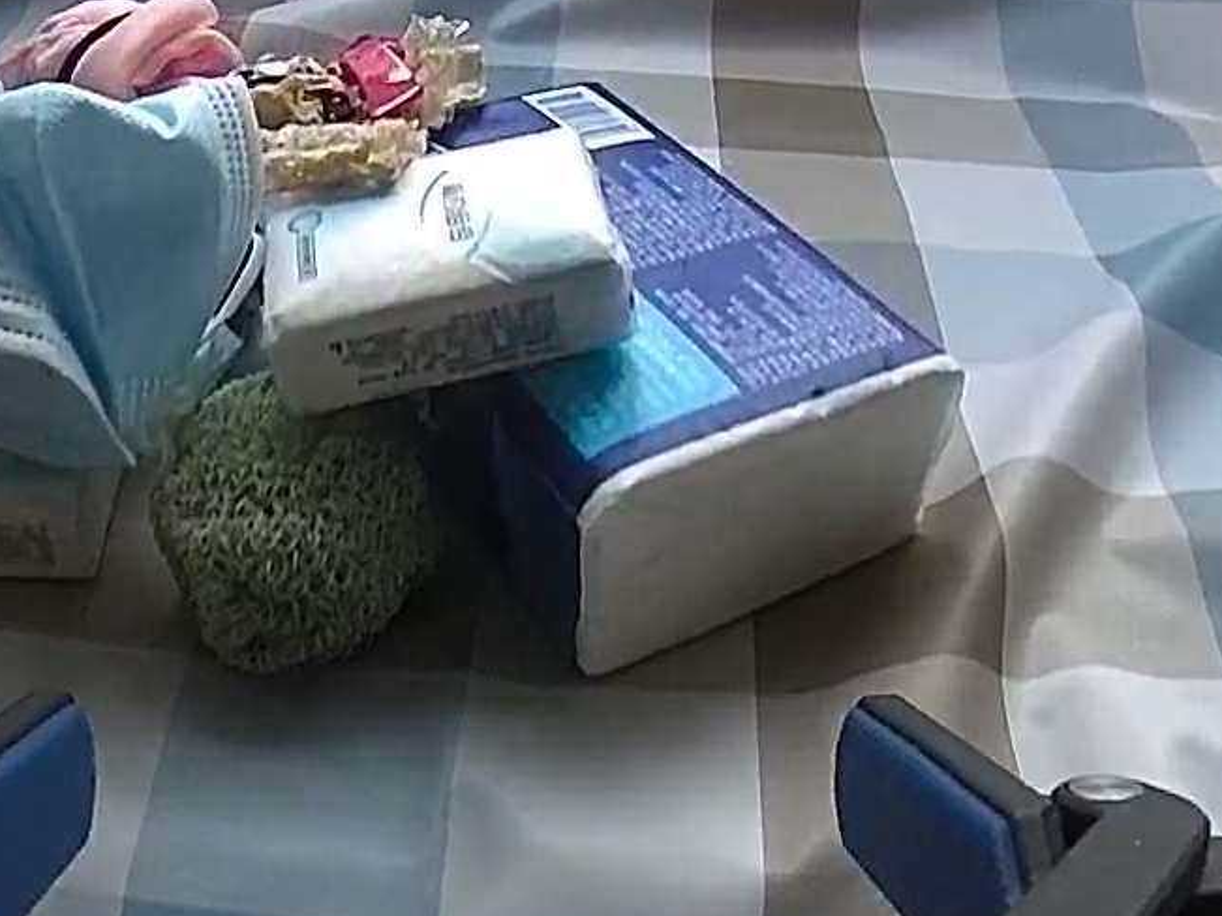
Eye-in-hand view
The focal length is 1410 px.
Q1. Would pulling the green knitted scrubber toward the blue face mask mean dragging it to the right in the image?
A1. No.

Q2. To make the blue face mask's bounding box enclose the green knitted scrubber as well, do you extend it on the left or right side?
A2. Right.

